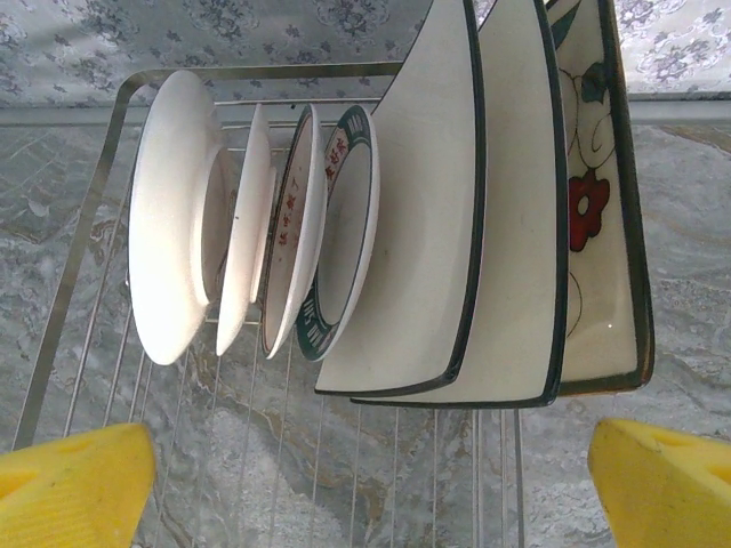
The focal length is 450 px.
Which horizontal and vertical shift centers the end effector on the flower-printed plate located at 588,206? 10.1 centimeters right, 1.3 centimeters up.
I'd like the distance from the camera to the flower-printed plate located at 588,206. 20.4 centimeters.
